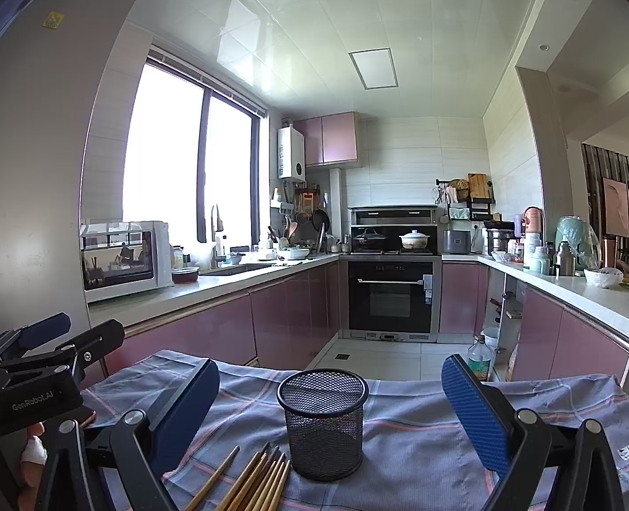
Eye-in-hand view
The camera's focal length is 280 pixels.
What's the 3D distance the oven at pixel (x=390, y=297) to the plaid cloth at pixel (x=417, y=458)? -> 7.3 ft.
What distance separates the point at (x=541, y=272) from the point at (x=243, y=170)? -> 7.9 ft.
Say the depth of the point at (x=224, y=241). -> 5.8 ft.
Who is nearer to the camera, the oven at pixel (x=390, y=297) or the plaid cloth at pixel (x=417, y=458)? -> The plaid cloth.
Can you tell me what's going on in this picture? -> Black robotic grippers are poised over a cloth-covered surface with a mesh holder and some wooden sticks, in a kitchen with purple cabinets.
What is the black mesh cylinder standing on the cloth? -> A pen holder
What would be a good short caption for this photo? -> Robot grippers at work in a kitchen
